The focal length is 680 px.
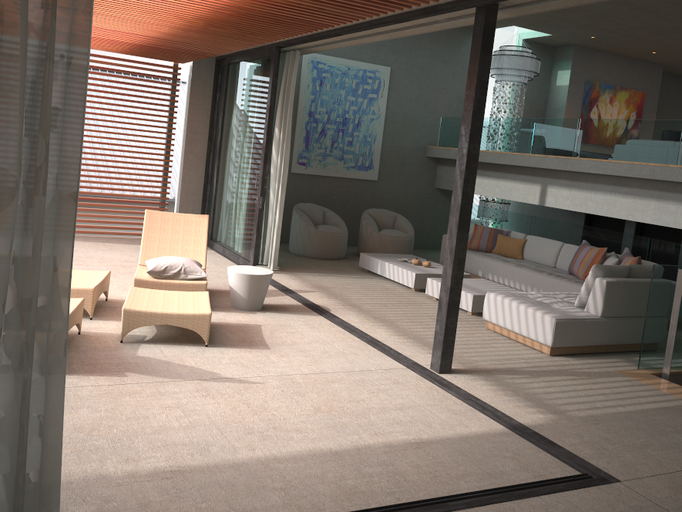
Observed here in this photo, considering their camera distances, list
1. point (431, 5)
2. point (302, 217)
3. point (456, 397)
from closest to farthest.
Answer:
point (456, 397) → point (431, 5) → point (302, 217)

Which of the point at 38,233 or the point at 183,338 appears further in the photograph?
the point at 183,338

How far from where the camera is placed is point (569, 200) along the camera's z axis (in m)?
10.1

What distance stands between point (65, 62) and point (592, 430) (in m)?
4.07

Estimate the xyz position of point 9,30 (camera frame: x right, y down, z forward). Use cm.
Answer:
(-99, -67, 197)

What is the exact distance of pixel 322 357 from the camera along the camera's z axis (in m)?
5.69

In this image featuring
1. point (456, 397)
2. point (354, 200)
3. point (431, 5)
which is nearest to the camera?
point (456, 397)

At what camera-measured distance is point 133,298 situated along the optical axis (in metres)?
5.73

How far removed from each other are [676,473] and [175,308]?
3.73 metres

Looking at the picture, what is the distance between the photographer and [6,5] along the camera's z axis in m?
1.96

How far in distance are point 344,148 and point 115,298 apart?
19.9ft

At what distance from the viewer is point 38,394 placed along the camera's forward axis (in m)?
2.36

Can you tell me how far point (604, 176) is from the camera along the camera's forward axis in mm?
9526

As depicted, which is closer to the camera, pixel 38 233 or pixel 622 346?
pixel 38 233

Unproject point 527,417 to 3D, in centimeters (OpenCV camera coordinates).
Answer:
(129, 111, 483)

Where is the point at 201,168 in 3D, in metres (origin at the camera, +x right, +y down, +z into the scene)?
(-2.24, -1.41, 10.83)

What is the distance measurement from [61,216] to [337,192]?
9.96 metres

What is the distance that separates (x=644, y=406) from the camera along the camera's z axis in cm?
537

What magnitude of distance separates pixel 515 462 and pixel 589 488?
429mm

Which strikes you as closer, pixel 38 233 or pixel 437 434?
pixel 38 233

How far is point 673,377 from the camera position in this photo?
6498 mm

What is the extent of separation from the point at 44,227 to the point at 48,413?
2.02ft

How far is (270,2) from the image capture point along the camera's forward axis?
5.13 metres
